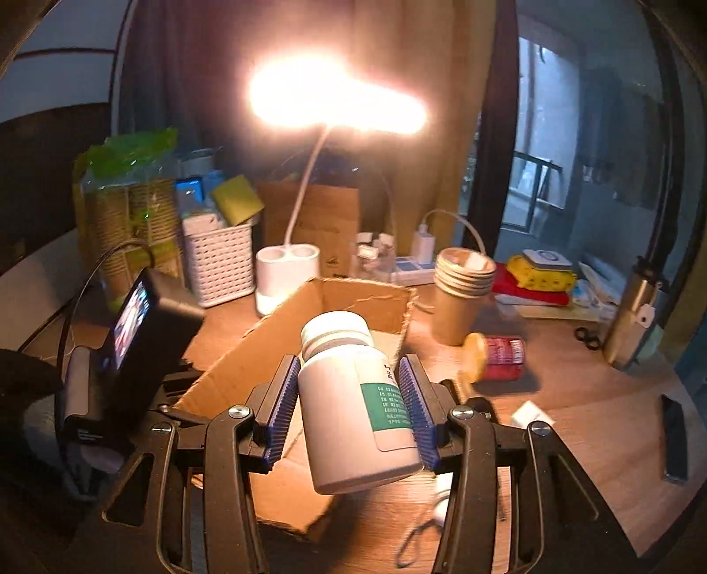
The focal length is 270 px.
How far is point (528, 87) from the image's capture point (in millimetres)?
1623

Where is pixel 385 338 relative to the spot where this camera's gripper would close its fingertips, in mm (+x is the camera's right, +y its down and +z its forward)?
(43, 24, 196)

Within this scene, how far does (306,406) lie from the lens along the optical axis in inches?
3.84

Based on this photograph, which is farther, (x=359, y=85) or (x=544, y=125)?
(x=544, y=125)

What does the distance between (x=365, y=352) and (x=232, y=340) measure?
0.260 metres

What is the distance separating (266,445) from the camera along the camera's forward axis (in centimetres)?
6.9

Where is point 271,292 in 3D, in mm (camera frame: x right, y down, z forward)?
(-113, 5, 380)

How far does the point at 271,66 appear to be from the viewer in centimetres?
35.0

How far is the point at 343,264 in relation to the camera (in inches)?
16.62

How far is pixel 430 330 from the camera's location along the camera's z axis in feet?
1.187

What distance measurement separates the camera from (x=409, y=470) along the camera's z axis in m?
0.073

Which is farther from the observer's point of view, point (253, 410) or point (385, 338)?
point (385, 338)

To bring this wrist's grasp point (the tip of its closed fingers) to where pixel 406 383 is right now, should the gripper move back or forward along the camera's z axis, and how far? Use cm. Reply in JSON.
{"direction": "back", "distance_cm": 2.6}

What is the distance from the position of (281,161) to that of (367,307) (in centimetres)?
32.6

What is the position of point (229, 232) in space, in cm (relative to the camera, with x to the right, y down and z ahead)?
(-16.2, -7.7, 33.9)

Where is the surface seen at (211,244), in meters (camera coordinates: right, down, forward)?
(-0.184, -0.060, 0.328)

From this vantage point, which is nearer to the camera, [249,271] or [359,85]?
[359,85]

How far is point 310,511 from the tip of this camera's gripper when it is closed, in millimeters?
131

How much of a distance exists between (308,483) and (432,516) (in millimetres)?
101

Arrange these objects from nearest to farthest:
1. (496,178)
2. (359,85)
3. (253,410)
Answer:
(253,410), (359,85), (496,178)

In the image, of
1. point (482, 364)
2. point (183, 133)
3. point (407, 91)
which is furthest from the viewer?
point (183, 133)

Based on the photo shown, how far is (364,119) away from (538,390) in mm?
351

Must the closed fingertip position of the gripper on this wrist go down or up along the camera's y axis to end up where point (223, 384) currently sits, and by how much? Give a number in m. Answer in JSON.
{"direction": "down", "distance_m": 0.042}

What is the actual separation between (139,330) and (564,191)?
2454 millimetres

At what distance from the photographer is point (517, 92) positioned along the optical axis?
38.8 cm

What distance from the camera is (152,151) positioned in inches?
9.81

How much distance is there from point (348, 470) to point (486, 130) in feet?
2.109
